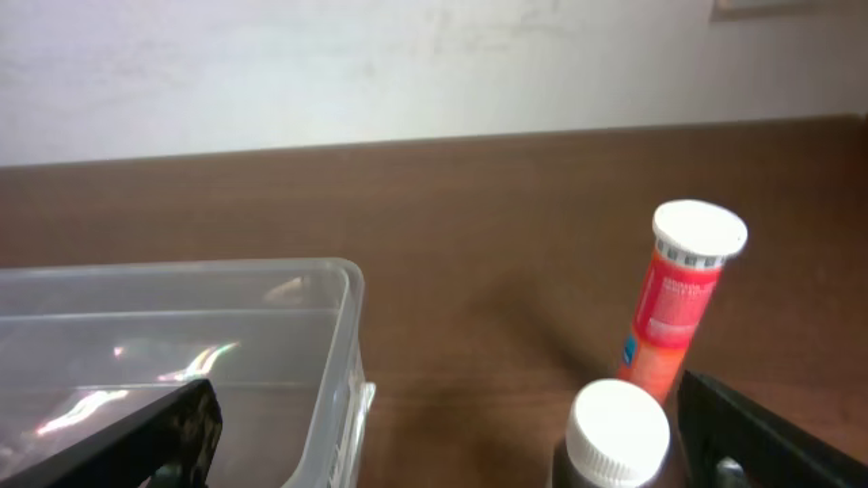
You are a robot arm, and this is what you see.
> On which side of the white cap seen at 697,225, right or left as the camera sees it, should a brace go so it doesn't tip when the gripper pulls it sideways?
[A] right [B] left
[B] left
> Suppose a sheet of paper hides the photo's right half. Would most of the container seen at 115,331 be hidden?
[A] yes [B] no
[B] no
